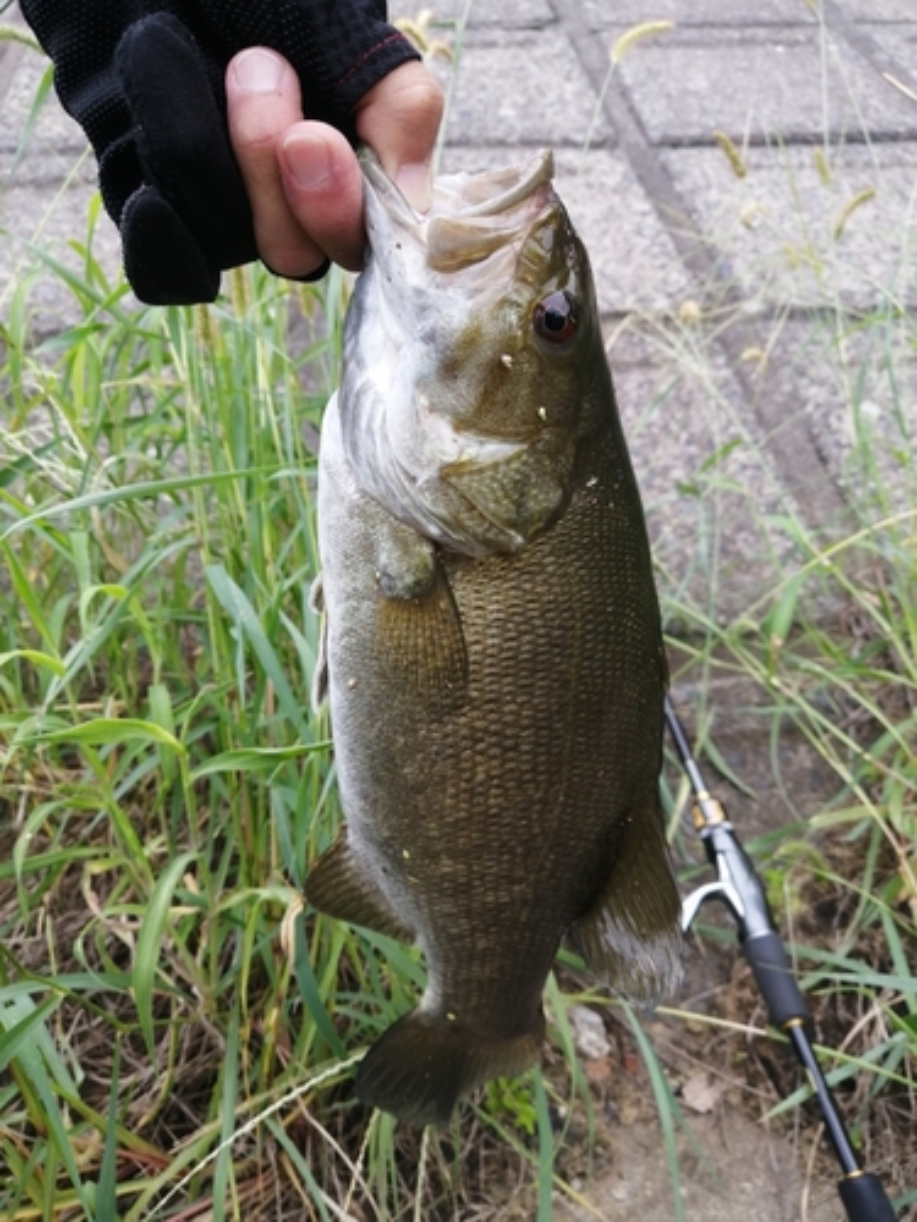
| camera depth of the rod grip seen at (x=776, y=978) | 99 centimetres |
